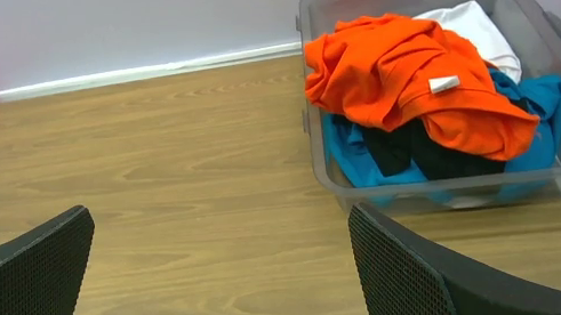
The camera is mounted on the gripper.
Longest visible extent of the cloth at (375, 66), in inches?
approximately 8.8 in
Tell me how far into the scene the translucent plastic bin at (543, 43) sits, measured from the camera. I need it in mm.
approximately 549 mm
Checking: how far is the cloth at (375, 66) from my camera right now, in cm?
approximately 48.0 cm
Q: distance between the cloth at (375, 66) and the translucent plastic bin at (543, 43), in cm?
approximately 24.4 cm
